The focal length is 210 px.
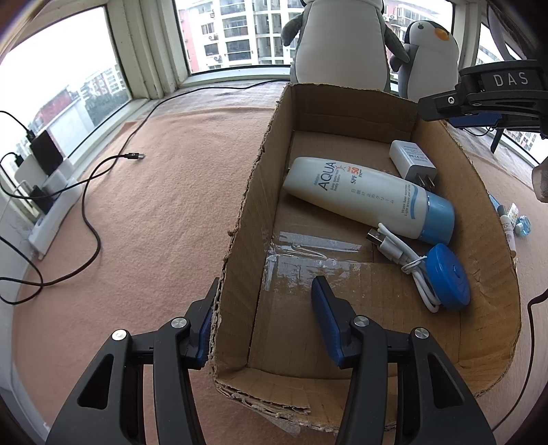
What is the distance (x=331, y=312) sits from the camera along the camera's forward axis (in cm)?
8.5

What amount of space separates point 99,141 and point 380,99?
1.546 feet

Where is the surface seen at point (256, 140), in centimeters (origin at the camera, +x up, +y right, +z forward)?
(10.0, -1.6, 22.9)

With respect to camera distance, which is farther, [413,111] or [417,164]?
[413,111]

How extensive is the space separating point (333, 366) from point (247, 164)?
18.9cm

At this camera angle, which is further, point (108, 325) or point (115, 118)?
point (115, 118)

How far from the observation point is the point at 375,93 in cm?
17.4

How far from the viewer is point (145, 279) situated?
0.14 m

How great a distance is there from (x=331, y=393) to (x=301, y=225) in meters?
0.11

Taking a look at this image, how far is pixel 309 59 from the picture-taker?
0.25m

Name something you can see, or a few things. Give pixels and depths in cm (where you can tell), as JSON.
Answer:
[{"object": "box", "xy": [445, 147]}, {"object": "tube", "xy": [363, 196], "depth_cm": 13.8}]

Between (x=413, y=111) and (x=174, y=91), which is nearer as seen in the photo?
(x=413, y=111)

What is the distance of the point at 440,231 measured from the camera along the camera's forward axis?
11.9 centimetres

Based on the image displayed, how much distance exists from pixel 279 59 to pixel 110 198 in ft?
1.45

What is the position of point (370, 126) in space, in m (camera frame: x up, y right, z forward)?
(0.118, 0.116, 0.205)

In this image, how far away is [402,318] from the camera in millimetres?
107

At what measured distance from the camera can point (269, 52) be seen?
36.1cm

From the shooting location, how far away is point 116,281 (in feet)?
0.46
